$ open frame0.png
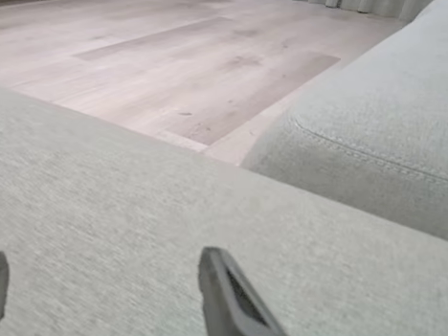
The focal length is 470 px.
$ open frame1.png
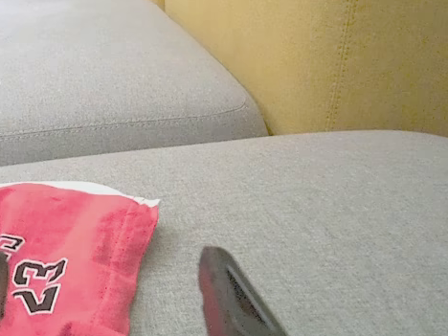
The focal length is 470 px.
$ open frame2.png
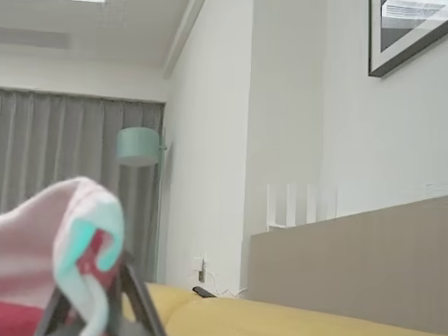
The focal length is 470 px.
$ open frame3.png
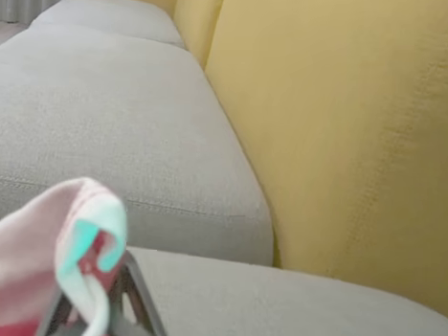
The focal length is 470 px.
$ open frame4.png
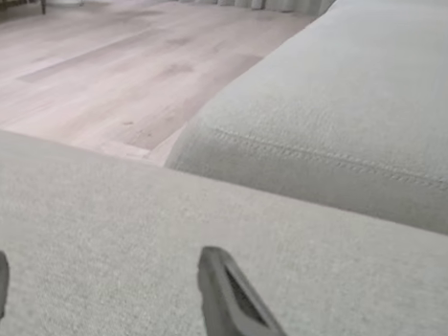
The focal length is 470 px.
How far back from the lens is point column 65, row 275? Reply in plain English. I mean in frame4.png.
Point column 65, row 275 lies at roughly 0.20 m from the camera.
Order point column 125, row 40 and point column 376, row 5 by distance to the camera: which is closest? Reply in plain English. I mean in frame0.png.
Between point column 376, row 5 and point column 125, row 40, the nearer to the camera turns out to be point column 125, row 40.
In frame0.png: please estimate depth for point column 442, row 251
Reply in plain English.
Seen from the camera, point column 442, row 251 lies at a depth of 0.24 m.
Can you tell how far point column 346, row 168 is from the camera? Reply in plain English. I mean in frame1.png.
The distance between the lens and point column 346, row 168 is 0.40 m.
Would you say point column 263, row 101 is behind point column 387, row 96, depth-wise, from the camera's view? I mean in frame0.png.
Yes
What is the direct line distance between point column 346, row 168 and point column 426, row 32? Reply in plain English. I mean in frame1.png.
From point column 346, row 168 to point column 426, row 32 it is 0.26 m.
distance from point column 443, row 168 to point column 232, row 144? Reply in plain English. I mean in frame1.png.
Measured in 3D, the distance from point column 443, row 168 to point column 232, row 144 is 0.16 m.
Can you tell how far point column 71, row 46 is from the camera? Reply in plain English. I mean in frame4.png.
The distance from the camera to point column 71, row 46 comes out to 2.22 m.
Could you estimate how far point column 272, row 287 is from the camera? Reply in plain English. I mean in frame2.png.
The camera sees point column 272, row 287 at a depth of 1.48 m.
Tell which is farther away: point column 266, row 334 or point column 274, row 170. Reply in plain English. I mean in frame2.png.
For point column 266, row 334 versus point column 274, row 170, the deeper object is point column 274, row 170.
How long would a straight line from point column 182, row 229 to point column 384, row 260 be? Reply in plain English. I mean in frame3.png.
Between point column 182, row 229 and point column 384, row 260, the distance is 0.22 m.
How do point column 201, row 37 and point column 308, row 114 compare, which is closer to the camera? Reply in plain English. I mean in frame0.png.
Depth-wise, of point column 201, row 37 and point column 308, row 114, the nearer is point column 308, row 114.
